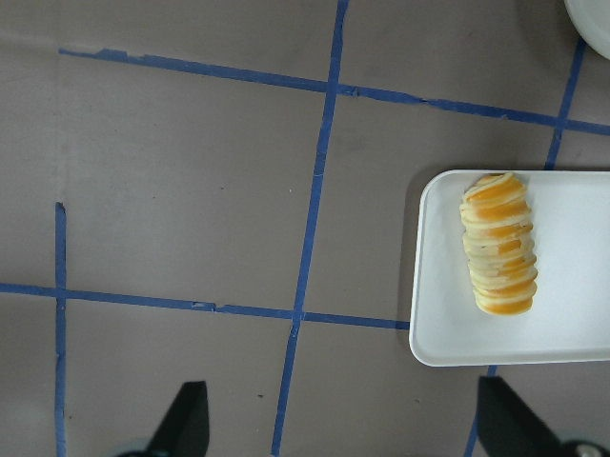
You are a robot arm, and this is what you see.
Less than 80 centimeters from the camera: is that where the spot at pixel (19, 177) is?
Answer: Yes.
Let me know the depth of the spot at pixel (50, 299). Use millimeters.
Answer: About 452 millimeters.
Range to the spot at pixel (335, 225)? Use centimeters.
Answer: About 45.5 centimeters.
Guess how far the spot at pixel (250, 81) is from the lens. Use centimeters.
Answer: About 41.4 centimeters.
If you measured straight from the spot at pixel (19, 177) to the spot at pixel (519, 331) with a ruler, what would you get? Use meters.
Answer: About 0.546 meters.
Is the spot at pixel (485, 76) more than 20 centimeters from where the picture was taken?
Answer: Yes.
